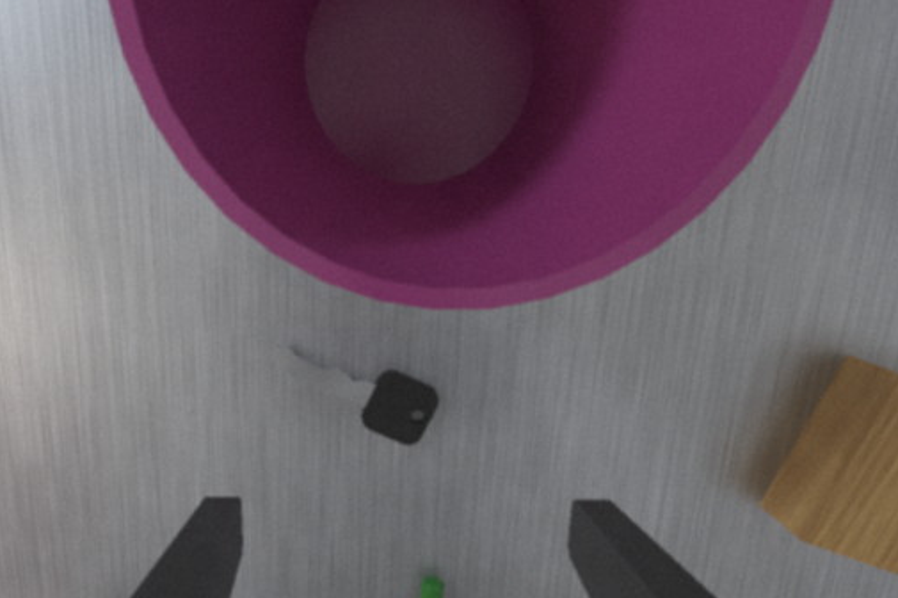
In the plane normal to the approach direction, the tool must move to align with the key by 5 millimetres to the left and 9 millimetres up.
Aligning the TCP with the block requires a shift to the right.
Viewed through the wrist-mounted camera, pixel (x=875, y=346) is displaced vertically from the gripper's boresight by 24 millimetres up.
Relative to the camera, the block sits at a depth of 167 millimetres.
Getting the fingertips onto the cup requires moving 18 millimetres to the right, 94 millimetres up and 52 millimetres forward.
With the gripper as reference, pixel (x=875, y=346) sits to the right.
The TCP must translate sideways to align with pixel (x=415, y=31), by 4 millimetres to the right.
